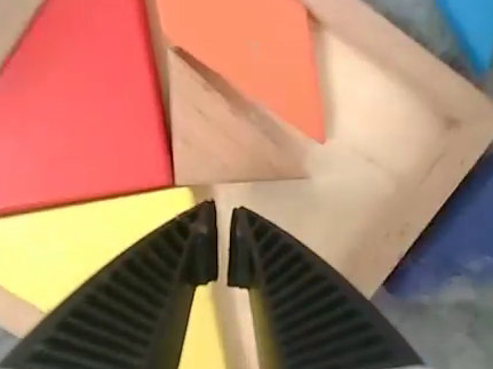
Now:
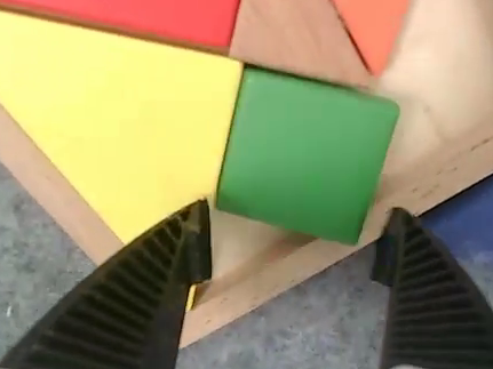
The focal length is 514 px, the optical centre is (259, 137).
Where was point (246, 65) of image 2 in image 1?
[193, 186]
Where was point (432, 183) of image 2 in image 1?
[401, 223]
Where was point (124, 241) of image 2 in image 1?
out of view
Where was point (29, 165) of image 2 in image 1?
hidden
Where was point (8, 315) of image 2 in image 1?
out of view
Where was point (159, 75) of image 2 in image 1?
[130, 222]
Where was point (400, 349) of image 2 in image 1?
on the gripper
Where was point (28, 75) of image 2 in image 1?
[27, 263]
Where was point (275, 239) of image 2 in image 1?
hidden
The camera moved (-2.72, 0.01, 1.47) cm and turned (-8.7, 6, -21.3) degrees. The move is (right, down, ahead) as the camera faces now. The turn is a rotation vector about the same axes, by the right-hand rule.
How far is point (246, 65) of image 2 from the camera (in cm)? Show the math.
In image 1: (193, 186)
Lens distortion: small
Without the rotation = (193, 186) rotated by (8.7, -6, 21.3) degrees = (139, 72)
Shift in x = 139 - 246 = -107 px
Pixels from centre = 139 - 259 = -120 px
Depth = (focal length * move right - pixels from centre * move ahead) / shift = (514 * (-2.72) - (-120) * 1.47) / (-107) = (-1398.08 - (-176.4)) / (-107) = -1221.68 / (-107) = 11.4 cm
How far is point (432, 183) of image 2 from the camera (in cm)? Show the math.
In image 1: (401, 223)
Lens distortion: small
Without the rotation = (401, 223) rotated by (8.7, -6, 21.3) degrees = (318, 179)
Shift in x = 318 - 432 = -114 px
Pixels from centre = 318 - 259 = 59 px
Depth = (focal length * move right - pixels from centre * move ahead) / shift = (514 * (-2.72) - 59 * 1.47) / (-114) = (-1398.08 - 86.73) / (-114) = -1484.81 / (-114) = 13.0 cm
